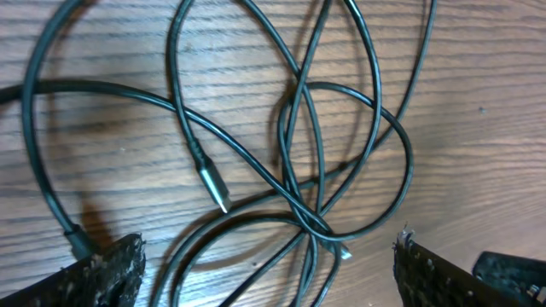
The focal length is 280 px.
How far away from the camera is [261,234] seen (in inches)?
7.12

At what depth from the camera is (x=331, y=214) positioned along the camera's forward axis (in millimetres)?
203

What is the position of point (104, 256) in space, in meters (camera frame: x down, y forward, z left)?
(0.028, 0.074, 0.046)

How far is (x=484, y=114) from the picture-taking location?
258mm

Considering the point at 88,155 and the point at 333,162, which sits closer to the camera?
the point at 88,155

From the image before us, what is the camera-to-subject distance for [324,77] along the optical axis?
6.95 inches

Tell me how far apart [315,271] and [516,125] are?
0.864 feet

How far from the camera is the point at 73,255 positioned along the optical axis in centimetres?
13.4

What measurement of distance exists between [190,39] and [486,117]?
0.274m

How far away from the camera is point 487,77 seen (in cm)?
24.8

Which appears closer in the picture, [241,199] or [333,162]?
[241,199]

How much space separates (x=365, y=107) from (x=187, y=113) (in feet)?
0.400

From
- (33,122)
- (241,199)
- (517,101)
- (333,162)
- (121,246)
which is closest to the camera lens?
(121,246)

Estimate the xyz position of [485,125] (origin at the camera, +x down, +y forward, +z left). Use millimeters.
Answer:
(-27, 263, -203)

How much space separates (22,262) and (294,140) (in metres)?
0.151

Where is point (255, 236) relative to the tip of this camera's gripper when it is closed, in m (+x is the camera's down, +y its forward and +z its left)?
(0.020, 0.084, 0.011)

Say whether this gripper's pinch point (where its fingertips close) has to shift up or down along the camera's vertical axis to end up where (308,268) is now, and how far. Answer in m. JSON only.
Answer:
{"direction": "down", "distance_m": 0.049}

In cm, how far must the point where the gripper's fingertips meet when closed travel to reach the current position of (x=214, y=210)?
7.6

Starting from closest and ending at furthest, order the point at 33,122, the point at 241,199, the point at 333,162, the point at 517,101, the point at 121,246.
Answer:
1. the point at 121,246
2. the point at 33,122
3. the point at 241,199
4. the point at 333,162
5. the point at 517,101

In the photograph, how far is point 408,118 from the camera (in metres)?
0.216

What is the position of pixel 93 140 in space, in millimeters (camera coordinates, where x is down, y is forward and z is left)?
(-6, 130, 85)

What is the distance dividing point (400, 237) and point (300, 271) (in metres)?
0.101

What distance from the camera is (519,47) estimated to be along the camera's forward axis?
259 mm

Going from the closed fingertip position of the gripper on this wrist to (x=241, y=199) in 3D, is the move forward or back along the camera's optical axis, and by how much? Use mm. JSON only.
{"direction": "forward", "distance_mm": 74}

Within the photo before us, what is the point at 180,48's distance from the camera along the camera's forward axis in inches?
5.42

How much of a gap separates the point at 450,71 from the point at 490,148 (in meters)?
0.107

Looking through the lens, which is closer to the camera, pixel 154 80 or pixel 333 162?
pixel 154 80
